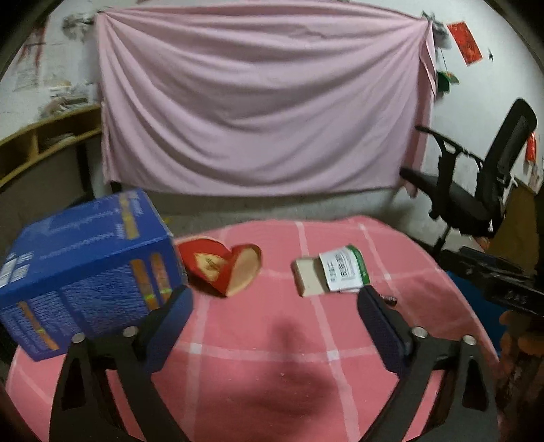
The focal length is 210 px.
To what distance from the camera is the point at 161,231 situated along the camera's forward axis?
0.423 ft

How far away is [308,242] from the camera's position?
0.267 meters

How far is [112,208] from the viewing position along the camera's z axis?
5.96 inches

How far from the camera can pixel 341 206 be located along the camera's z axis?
1.159 meters

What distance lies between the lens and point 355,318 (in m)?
0.171

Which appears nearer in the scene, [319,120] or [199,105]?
[199,105]

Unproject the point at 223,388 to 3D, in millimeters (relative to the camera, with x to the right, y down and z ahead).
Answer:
(-32, 105, 106)

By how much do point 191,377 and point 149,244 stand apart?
9.5cm

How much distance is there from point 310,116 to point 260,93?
251 millimetres

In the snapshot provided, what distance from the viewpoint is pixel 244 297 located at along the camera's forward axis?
17.9 cm

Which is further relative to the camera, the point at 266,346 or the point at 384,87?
the point at 384,87

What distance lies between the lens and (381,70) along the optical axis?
0.700m

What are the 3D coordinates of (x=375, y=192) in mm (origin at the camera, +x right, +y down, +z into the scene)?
(606, -216, 1112)

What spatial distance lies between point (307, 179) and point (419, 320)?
0.920 m

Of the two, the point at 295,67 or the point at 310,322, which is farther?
the point at 295,67

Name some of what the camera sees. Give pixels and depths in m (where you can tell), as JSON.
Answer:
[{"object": "blue carton", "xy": [85, 268]}, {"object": "red round container", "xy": [221, 267], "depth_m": 0.160}, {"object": "pink sheet", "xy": [265, 102], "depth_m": 0.789}, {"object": "small red stick", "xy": [390, 299], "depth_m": 0.193}, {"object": "wooden shelf", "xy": [40, 142]}, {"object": "black office chair", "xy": [476, 176]}]

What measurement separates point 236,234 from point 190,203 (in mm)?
929

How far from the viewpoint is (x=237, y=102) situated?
77.8cm
